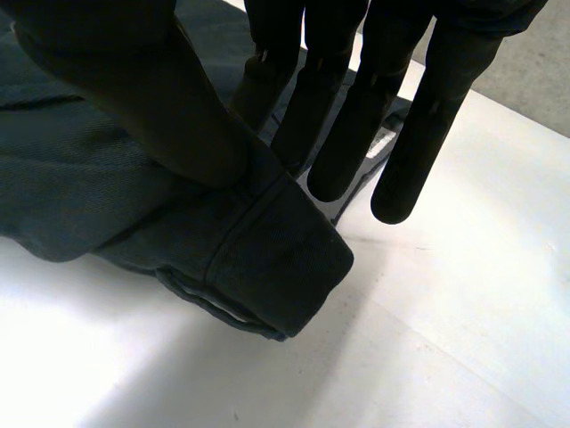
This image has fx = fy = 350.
Comparing how far the spot at x=145, y=316 and the spot at x=478, y=345 are from the camera, the farther is the spot at x=478, y=345.
The range from the camera to the spot at x=124, y=371 is 15.0cm.
The segment joining the spot at x=343, y=383 and the spot at x=145, y=316 has a length of 10.2cm.
As the crow flies, the spot at x=478, y=345 to the spot at x=124, y=371 is 19.6cm.
The z-distance from the camera to the spot at x=42, y=284 is 16.8cm.
